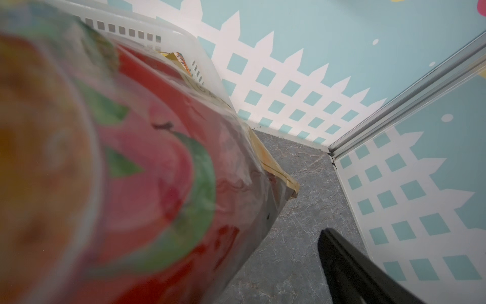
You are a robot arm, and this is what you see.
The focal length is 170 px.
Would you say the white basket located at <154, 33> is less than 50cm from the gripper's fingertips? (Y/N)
Y
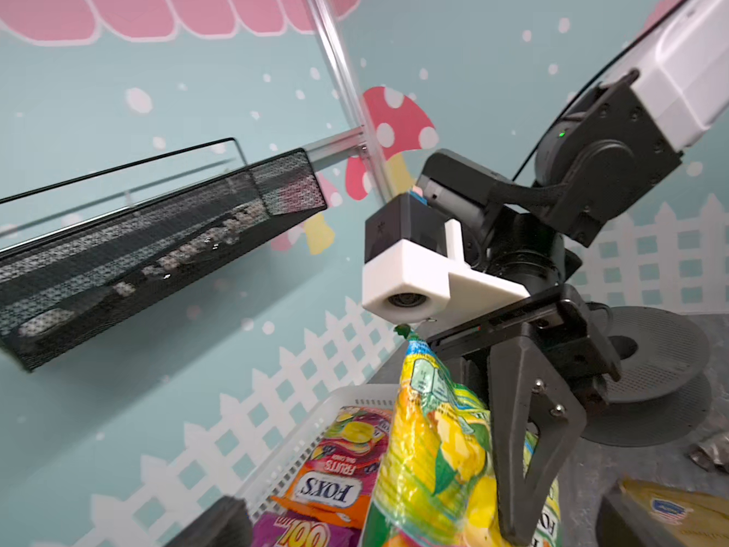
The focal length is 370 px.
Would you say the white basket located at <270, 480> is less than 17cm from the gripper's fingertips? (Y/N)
N
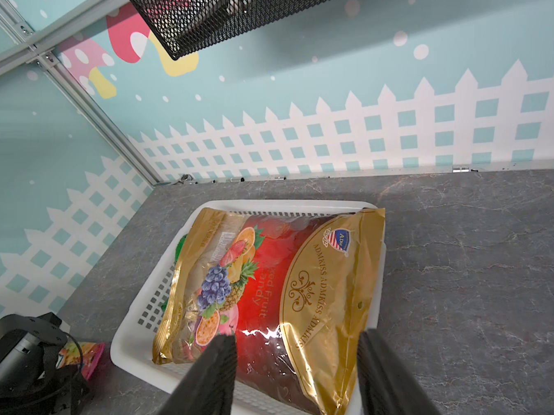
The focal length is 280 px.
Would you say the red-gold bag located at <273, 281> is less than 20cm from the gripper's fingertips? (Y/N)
N
